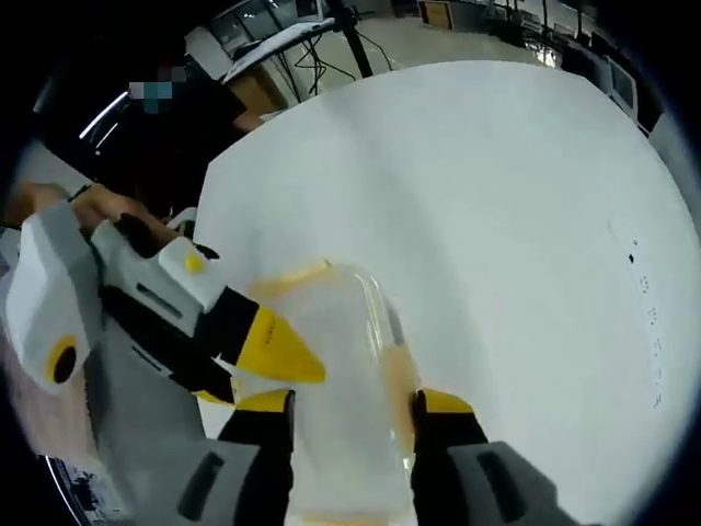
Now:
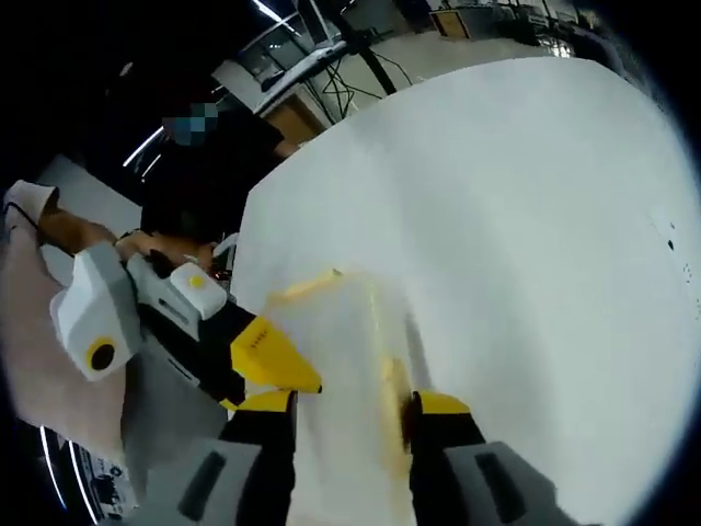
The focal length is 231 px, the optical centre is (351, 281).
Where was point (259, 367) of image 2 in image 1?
[269, 365]
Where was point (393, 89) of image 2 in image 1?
[370, 72]
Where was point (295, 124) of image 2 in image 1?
[258, 97]
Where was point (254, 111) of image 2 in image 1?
[224, 80]
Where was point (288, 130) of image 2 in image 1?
[251, 103]
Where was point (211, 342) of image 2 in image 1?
[212, 345]
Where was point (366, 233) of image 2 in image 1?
[343, 217]
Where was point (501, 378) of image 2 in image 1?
[476, 361]
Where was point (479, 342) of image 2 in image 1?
[456, 328]
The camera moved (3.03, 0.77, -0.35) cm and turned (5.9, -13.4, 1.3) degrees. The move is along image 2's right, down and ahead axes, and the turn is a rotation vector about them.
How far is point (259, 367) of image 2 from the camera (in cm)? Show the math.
Match in image 1: (269, 365)
Lens distortion: too large to triangulate
Depth by eye: about 9.4 cm
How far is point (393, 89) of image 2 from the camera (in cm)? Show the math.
Match in image 1: (370, 72)
Lens distortion: too large to triangulate
Depth by eye: about 51.9 cm
